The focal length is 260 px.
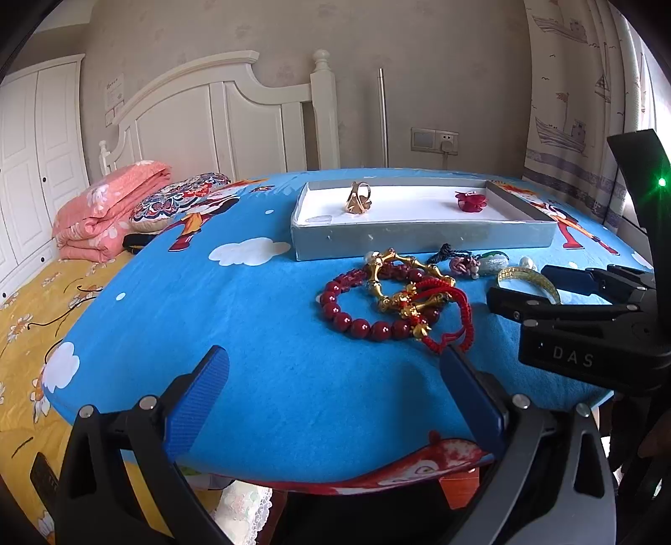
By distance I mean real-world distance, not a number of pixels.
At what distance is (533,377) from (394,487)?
95 millimetres

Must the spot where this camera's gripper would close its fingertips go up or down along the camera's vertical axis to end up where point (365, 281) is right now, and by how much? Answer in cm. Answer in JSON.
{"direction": "up", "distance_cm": 3.1}

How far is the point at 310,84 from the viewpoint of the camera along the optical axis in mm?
714

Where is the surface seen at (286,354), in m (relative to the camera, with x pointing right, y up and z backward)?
(-0.027, -0.045, -0.141)

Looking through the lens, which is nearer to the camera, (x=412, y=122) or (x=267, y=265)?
(x=267, y=265)

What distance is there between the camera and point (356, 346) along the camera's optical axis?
14.3 centimetres

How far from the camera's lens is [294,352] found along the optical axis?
143mm

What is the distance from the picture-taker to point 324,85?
0.69 meters

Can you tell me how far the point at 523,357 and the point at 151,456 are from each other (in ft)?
0.49

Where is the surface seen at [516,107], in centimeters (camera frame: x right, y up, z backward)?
(66.0, 61.2, -61.4)

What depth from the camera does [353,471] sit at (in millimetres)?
85

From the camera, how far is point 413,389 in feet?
0.38

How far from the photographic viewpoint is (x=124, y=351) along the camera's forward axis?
0.14m

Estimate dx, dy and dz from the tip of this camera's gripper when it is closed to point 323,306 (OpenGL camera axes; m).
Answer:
(-0.007, 0.015, -0.039)

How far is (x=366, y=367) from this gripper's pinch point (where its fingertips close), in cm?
2.2

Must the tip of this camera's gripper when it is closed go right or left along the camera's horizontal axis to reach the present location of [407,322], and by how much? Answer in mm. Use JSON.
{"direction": "right", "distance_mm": 42}

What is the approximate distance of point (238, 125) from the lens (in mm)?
841

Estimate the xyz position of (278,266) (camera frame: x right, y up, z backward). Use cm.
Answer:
(-4.9, 0.8, -22.2)

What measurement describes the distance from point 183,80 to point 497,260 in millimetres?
1283

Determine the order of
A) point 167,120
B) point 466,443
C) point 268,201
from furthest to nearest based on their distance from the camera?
point 167,120
point 268,201
point 466,443

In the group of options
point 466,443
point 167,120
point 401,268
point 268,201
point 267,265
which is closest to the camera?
point 466,443

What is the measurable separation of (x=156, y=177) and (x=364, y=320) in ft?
4.05

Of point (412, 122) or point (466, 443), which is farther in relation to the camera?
point (412, 122)

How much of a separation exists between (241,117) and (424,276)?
3.231ft

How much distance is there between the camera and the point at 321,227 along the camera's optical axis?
208mm

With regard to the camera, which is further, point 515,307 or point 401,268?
point 401,268

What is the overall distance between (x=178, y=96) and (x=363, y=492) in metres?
1.34
